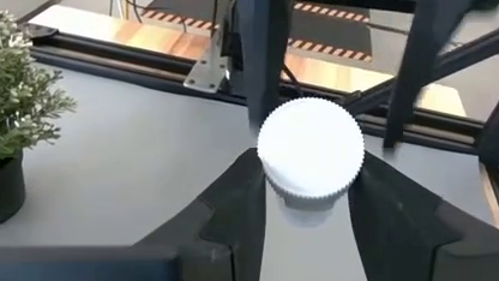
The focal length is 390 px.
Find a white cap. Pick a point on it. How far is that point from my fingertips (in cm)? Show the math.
Where the fingertips would meet: pixel (307, 167), depth: about 11.0 cm
White cap: pixel (307, 193), depth: about 9.0 cm
Ahead = object depth - fingertip depth = 9.0 - 11.0 = -2.0 cm
Right of the fingertips: about -0.2 cm
Down from the fingertips: about 0.3 cm
Distance = sqrt(ahead^2 + right^2 + down^2) = sqrt((-2.0)^2 + (-0.2)^2 + 0.3^2) = 2.0 cm
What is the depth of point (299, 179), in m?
0.09
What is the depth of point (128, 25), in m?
0.70
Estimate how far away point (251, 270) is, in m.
0.08
